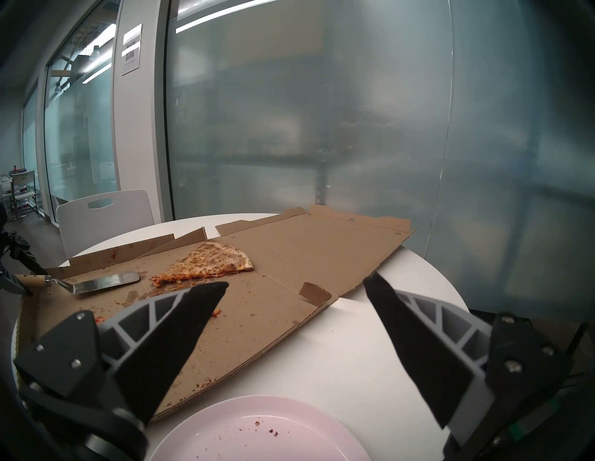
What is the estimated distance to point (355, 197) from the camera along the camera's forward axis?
34.33 inches

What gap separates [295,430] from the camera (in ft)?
0.601

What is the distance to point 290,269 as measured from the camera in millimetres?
480

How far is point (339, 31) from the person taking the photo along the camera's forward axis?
0.727 metres

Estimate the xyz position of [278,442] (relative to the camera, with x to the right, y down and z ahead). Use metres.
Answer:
(-0.014, 0.196, 0.172)

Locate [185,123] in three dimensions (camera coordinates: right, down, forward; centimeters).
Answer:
(-57.8, -54.8, 113.6)

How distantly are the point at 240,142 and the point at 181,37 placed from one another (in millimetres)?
702

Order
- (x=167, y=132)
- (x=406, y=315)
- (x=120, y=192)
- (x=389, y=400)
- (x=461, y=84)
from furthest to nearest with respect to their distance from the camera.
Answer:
1. (x=167, y=132)
2. (x=120, y=192)
3. (x=461, y=84)
4. (x=389, y=400)
5. (x=406, y=315)

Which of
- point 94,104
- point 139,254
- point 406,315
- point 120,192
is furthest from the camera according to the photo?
point 94,104

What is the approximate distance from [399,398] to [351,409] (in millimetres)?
57

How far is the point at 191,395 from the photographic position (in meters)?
0.208

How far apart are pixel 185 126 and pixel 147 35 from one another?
606 millimetres

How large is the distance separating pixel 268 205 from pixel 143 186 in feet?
2.851

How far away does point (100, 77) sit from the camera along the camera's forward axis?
1398 millimetres

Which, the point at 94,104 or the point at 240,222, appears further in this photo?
the point at 94,104

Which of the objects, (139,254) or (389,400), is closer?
(389,400)

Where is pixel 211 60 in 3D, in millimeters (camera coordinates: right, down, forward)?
(-393, -790, 977)

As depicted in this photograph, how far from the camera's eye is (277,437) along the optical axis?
0.177 meters

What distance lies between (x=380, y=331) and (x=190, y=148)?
1.235 m

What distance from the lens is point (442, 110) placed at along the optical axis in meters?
0.662

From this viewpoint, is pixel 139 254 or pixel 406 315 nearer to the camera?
pixel 406 315

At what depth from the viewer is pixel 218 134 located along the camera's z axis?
107.2 cm

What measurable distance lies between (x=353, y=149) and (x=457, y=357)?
2.812 ft
